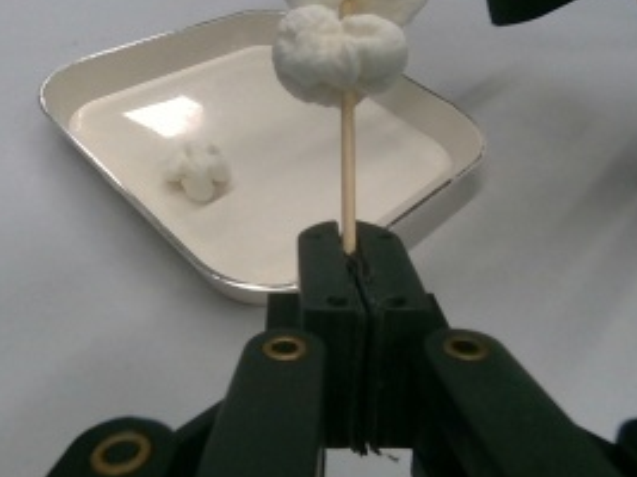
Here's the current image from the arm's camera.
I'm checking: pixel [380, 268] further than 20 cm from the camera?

nope

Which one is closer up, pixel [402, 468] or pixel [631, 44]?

pixel [402, 468]

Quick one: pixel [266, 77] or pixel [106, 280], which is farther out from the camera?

pixel [266, 77]

